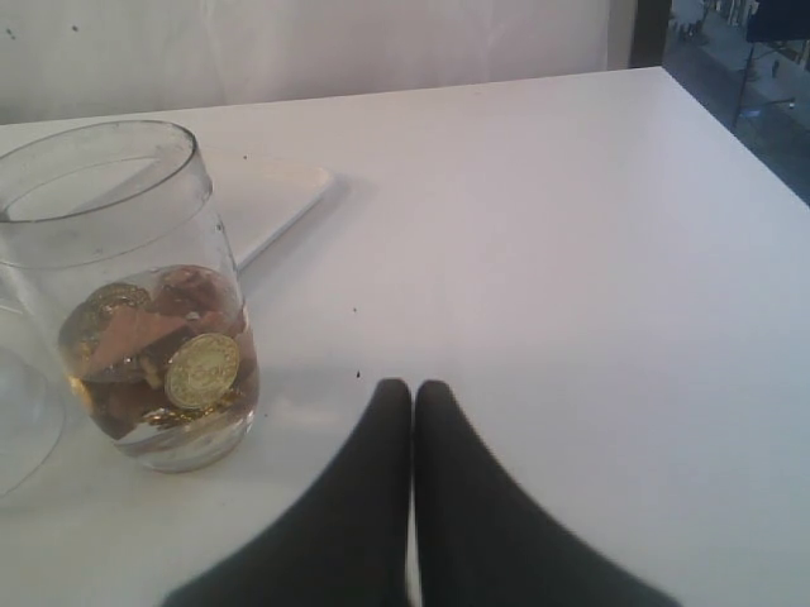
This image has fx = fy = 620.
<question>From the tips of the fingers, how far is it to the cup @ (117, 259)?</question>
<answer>0.150 meters</answer>
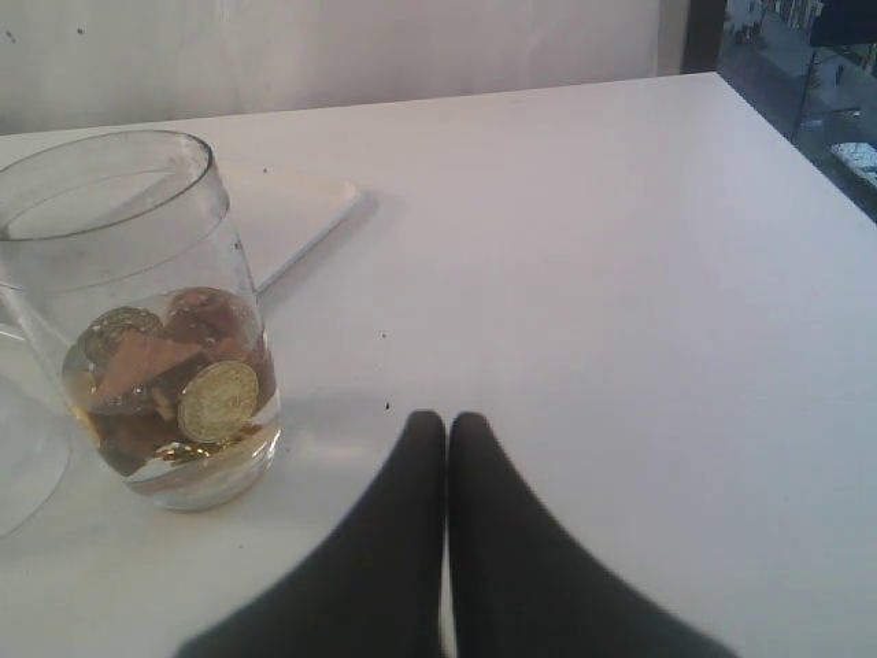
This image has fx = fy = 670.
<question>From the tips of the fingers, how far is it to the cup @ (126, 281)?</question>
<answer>0.150 meters</answer>
